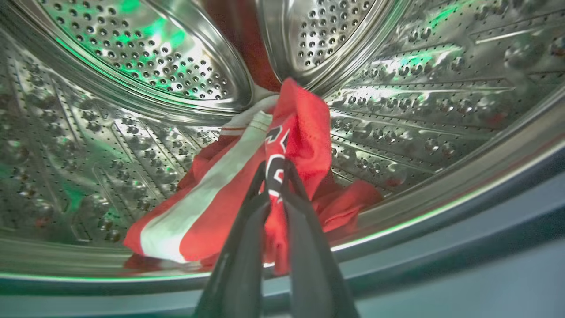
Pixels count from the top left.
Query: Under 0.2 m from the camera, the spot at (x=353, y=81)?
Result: no
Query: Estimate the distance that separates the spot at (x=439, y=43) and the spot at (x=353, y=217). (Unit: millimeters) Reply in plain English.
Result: The actual distance between the spot at (x=439, y=43) and the spot at (x=353, y=217) is close to 267 mm.
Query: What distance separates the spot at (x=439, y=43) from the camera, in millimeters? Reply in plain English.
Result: The camera sees the spot at (x=439, y=43) at a depth of 280 mm.
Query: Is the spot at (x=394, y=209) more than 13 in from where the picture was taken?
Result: no
